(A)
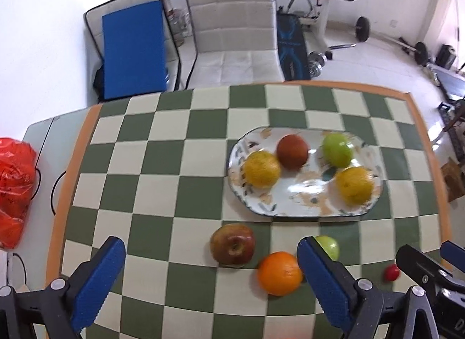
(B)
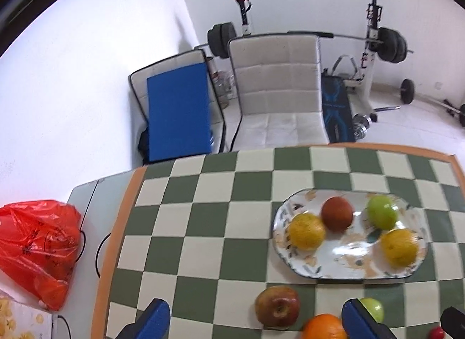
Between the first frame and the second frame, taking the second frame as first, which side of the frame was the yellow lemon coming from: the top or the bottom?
The bottom.
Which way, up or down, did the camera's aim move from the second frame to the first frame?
Down.
